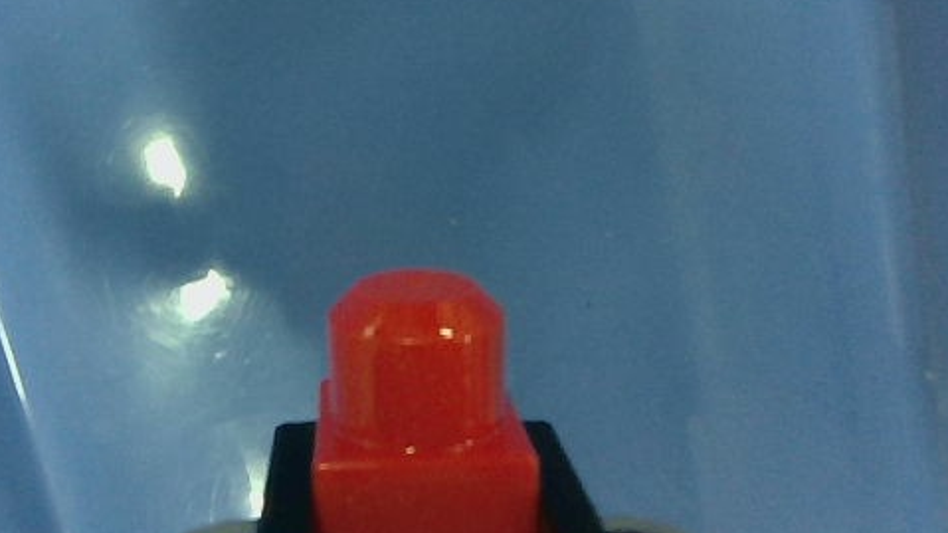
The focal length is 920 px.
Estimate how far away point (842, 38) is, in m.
0.210
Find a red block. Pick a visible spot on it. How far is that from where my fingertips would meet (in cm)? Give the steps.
Where the fingertips would meet: at (412, 477), depth ≈ 16.0 cm
Red block: at (426, 462), depth ≈ 12.5 cm
Forward = object depth - fingertip depth = 12.5 - 16.0 = -3.5 cm
Right of the fingertips ≈ -0.1 cm
Down from the fingertips ≈ -1.5 cm
Total distance = √(forward² + right² + down²) = √((-3.5)² + (-0.1)² + (-1.5)²) = 3.8 cm
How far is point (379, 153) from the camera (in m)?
0.203
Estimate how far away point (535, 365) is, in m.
0.214
